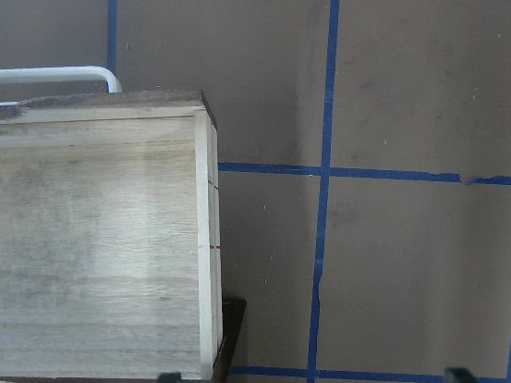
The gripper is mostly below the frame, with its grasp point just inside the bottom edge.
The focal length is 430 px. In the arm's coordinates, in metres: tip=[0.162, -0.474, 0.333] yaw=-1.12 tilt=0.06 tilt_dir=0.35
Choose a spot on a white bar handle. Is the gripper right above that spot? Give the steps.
White bar handle: at (66, 73)
Where the gripper would land: (289, 261)
Gap right in the picture ≈ -0.185 m
Gap up in the picture ≈ 0.176 m
Picture right, in the arm's axes = (cos(yaw), sin(yaw)) = (cos(-1.12), sin(-1.12)) = (0.436, -0.900)
Picture up, in the arm's axes = (-sin(yaw), cos(yaw)) = (0.900, 0.436)
Move = gap right × picture right + gap up × picture up = -0.185 × (0.436, -0.900) + 0.176 × (0.900, 0.436) = (0.078, 0.243) m
New position = tip + move = (0.162, -0.474) + (0.078, 0.243) = (0.240, -0.231) m
Distance to move = √(0.078² + 0.243²) = 0.255 m
Lined up (within 0.02 m)? 0.255 ≥ 0.02, so no
